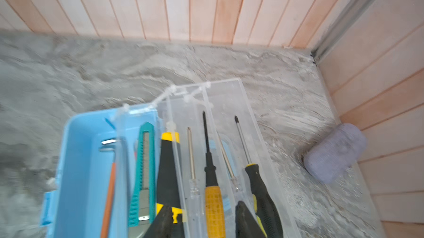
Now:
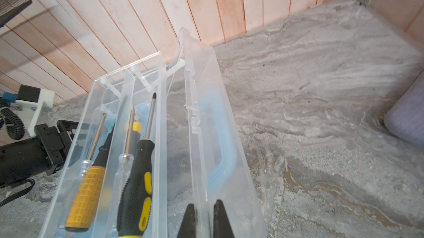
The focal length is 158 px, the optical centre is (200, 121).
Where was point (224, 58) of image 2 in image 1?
[208, 62]
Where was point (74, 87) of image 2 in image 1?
[11, 16]
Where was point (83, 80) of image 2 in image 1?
[30, 14]
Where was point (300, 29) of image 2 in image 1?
[273, 65]
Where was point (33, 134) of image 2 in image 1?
moved
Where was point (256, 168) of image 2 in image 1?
hidden
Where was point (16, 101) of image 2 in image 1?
moved
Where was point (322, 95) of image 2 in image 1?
[274, 126]
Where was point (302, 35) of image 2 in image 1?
[273, 70]
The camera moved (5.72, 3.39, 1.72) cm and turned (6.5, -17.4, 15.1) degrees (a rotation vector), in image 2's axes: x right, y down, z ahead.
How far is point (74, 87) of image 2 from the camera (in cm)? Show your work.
Same point in image 1: (11, 16)
Lens distortion: small, but non-square pixels can throw off triangulation
Depth ≈ 60.9 cm
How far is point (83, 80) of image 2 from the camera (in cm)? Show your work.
Same point in image 1: (30, 14)
Lens distortion: small, but non-square pixels can throw off triangulation
Depth ≈ 58.9 cm
